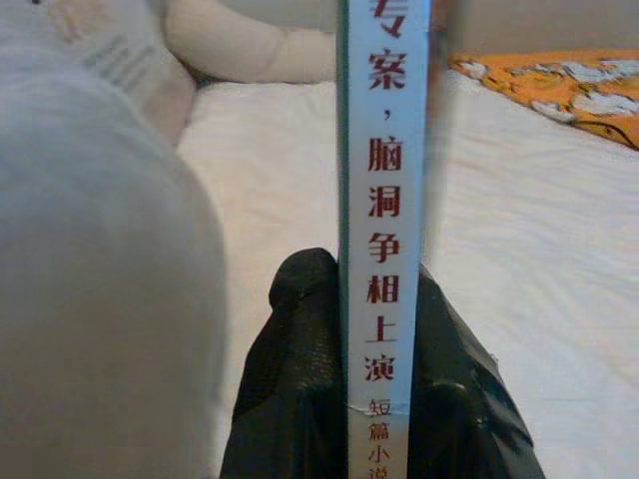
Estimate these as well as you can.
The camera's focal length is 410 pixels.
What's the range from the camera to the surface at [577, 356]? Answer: Approx. 13.8 in.
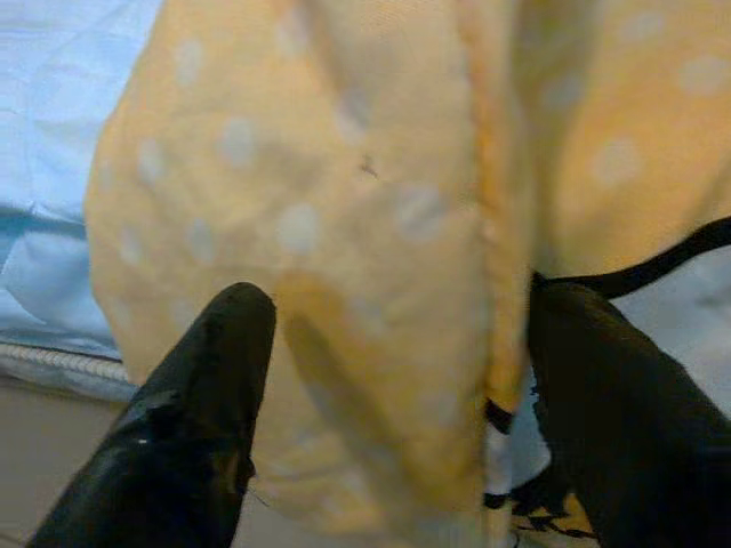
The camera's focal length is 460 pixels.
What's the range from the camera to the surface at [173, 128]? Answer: Approx. 4.6 in.
